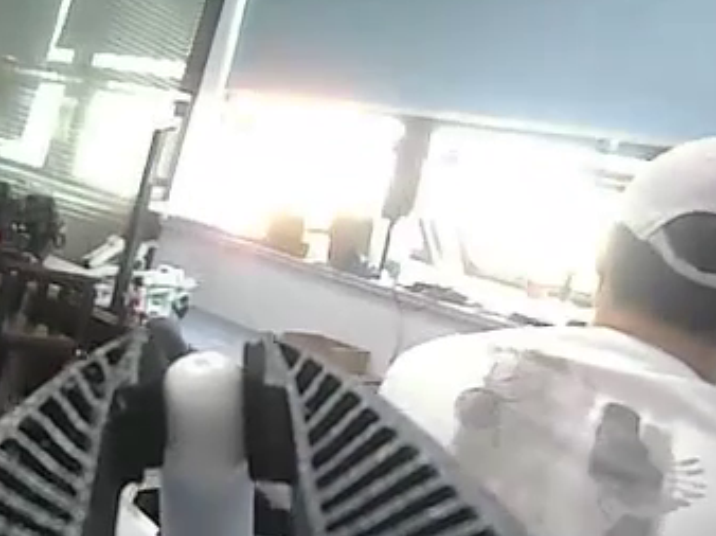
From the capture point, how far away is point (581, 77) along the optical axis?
223.9 centimetres

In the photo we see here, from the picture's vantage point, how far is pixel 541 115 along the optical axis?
228.6 centimetres

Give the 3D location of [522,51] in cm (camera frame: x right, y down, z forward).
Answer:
(39.8, -52.5, 234.5)

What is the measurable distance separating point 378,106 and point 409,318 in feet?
1.91

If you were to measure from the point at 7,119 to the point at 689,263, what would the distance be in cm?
240.1

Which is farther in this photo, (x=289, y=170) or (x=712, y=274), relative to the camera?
(x=289, y=170)

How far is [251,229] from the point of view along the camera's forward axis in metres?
2.82

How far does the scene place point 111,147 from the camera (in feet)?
9.70

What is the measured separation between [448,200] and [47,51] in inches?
51.09

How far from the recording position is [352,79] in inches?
104.90

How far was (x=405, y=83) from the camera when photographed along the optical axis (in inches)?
100.23

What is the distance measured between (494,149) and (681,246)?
1.66 meters

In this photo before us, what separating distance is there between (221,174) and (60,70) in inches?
22.90

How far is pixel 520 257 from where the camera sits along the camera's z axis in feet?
7.58

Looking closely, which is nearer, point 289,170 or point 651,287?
point 651,287

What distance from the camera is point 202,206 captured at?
2.96 metres

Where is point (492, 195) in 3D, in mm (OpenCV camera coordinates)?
(327, -177, 2377)

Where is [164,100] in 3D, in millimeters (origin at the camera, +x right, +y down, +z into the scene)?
(-628, -542, 3053)

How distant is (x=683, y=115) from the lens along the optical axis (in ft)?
6.84

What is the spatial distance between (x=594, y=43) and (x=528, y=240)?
478mm
